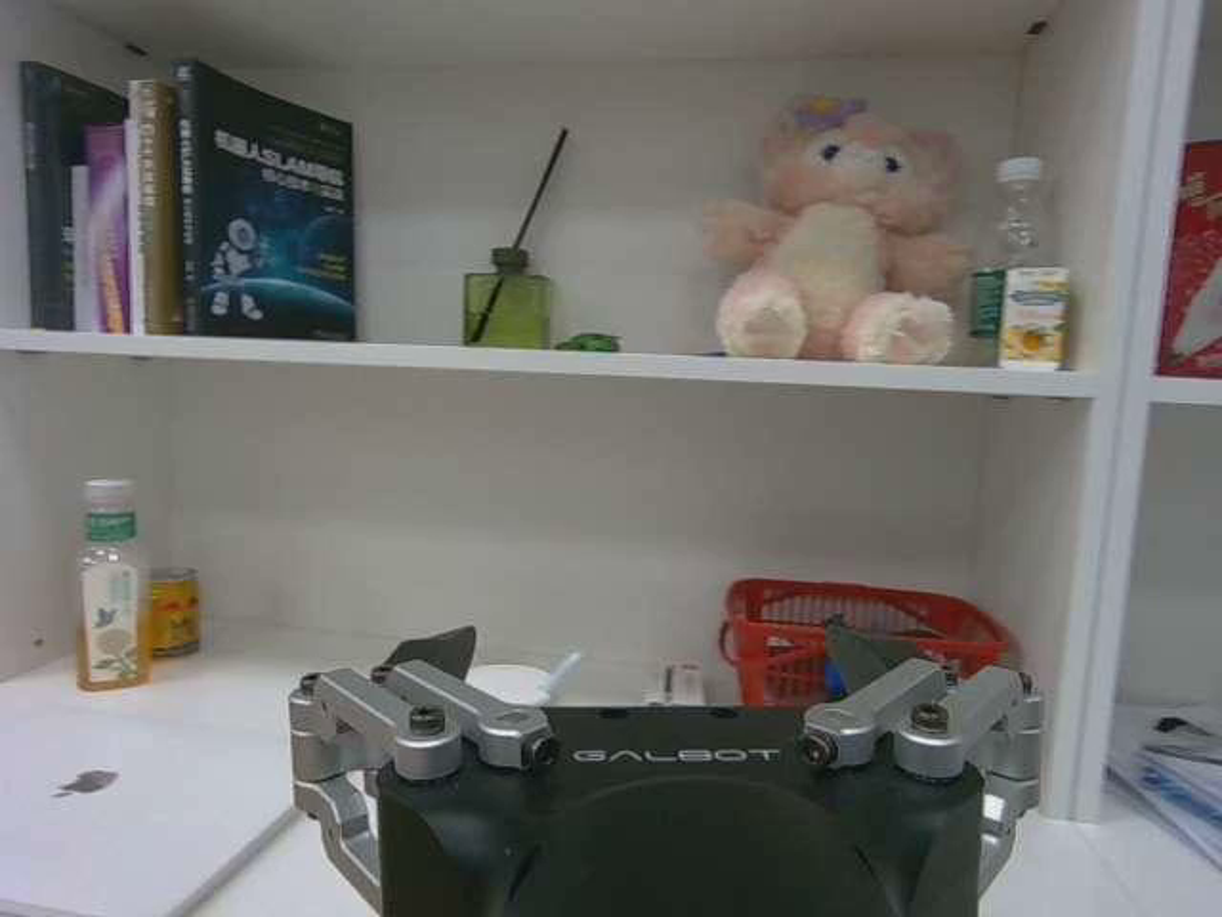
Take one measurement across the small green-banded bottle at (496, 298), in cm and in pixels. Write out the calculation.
Physical size ≈ 9.4 cm
Edges: (464, 298), (550, 298)
Size in pixels = 550 - 464 = 86 px
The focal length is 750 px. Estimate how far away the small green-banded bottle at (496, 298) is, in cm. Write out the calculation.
Distance from the camera = focal length * physical size / size in pixels = 750 * 9.4 / 86 = 82.0 cm
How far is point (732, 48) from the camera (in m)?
0.754
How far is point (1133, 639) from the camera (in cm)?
78.0
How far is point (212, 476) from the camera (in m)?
0.929
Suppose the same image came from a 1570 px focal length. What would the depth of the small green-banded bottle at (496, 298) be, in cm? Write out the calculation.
Distance from the camera = focal length * physical size / size in pixels = 1570 * 9.4 / 86 = 171.6 cm
